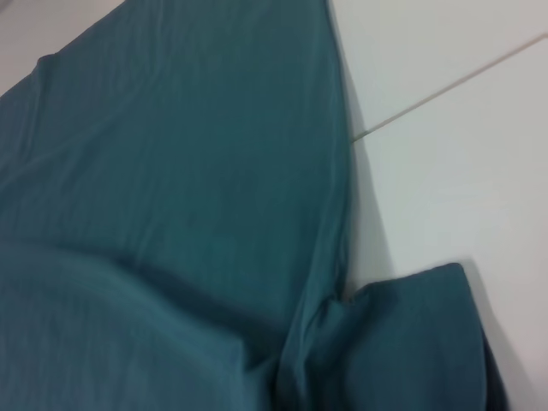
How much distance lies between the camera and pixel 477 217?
0.24m

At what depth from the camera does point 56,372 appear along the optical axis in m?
0.36

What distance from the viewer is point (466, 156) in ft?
0.85

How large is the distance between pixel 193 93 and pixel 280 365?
0.24m

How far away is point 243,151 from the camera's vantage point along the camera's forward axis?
13.85 inches

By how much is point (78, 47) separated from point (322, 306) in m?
0.48

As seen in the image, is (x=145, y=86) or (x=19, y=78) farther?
(x=19, y=78)

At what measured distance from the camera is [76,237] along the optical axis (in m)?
0.42

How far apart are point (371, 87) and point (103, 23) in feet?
1.27

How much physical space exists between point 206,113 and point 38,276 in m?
0.19

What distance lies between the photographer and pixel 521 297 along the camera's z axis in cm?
21.7

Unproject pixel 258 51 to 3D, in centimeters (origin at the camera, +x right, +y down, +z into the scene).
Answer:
(-1.6, -11.8, 39.3)

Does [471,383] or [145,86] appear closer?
[471,383]

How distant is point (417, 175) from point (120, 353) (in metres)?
0.21

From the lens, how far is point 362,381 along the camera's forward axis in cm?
23.4

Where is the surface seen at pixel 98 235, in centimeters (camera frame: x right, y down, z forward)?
(-13.9, 2.1, 40.2)

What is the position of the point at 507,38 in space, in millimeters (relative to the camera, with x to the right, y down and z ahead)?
(121, -90, 277)

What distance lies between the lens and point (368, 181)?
0.933 ft

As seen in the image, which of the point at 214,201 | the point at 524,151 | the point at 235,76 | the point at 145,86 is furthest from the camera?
the point at 145,86

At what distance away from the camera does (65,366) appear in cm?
35.5

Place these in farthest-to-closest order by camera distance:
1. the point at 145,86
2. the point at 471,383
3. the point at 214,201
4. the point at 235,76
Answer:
the point at 145,86 → the point at 235,76 → the point at 214,201 → the point at 471,383

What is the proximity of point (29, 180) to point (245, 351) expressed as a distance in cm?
34.0

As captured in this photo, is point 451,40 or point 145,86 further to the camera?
point 145,86
